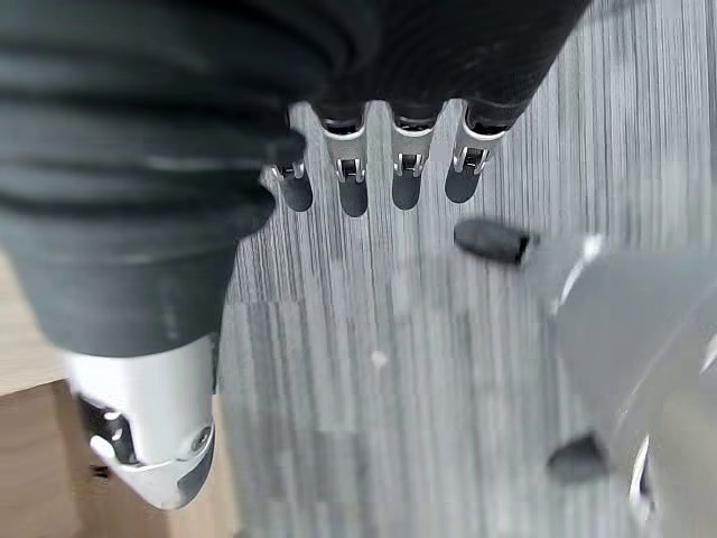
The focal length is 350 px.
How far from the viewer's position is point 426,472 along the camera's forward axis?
1.968 feet

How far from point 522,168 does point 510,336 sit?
0.840 feet

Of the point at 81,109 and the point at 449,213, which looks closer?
the point at 81,109

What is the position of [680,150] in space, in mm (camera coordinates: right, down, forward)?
(471, -188, 481)

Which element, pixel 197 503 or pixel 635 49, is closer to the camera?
pixel 635 49

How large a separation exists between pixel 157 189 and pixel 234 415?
714 millimetres

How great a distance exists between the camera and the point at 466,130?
12.0cm

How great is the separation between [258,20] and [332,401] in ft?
2.09

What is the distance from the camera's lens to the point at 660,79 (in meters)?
0.48

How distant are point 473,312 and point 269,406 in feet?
1.33

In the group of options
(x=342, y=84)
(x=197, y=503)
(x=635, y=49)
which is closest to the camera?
(x=342, y=84)

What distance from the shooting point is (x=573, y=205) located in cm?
51.6

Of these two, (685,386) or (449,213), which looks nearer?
(685,386)

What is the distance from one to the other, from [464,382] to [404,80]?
22.57 inches

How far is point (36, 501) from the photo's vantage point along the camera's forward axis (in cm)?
62.0

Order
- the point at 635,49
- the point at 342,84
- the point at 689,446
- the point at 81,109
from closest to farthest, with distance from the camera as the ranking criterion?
the point at 81,109 < the point at 342,84 < the point at 689,446 < the point at 635,49

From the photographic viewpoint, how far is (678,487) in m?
0.15

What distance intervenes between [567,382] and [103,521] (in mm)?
859

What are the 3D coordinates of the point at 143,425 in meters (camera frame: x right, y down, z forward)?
(-0.036, 0.025, 0.065)

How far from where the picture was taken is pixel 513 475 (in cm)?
56.4

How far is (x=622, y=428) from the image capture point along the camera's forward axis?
18.9 centimetres

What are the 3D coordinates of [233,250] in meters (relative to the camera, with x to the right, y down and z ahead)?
(-0.019, -0.006, 0.063)

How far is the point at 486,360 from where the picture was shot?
560mm
